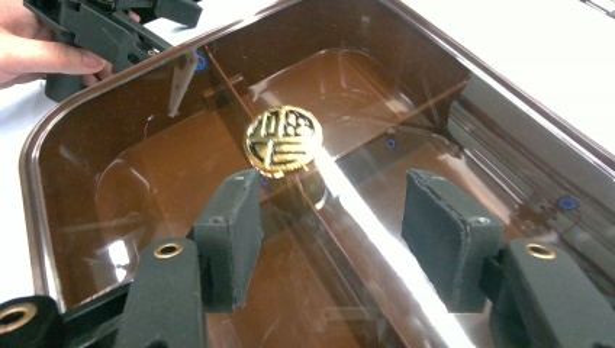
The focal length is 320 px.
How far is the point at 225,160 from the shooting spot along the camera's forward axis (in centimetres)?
23.3

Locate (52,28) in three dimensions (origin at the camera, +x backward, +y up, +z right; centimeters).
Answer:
(-21.4, 10.0, -17.4)

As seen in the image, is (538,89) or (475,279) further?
(538,89)

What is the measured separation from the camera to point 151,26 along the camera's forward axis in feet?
1.098

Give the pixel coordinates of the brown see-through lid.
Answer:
(406,94)

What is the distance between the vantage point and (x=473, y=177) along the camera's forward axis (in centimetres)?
20.3

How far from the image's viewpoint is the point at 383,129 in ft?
0.566

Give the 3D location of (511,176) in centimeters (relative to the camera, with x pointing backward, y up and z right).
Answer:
(-19.4, -0.2, 12.7)

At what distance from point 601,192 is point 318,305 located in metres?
0.154

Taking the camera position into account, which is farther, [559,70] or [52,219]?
[559,70]

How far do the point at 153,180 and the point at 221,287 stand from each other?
184mm

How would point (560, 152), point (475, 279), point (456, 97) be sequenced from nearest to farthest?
point (475, 279), point (560, 152), point (456, 97)

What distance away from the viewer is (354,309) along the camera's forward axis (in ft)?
0.570

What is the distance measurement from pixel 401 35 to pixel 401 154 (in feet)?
0.279

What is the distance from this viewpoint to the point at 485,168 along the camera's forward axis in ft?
0.671

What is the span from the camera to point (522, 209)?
0.618 feet

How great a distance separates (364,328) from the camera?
0.554ft

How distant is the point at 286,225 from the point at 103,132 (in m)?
0.147
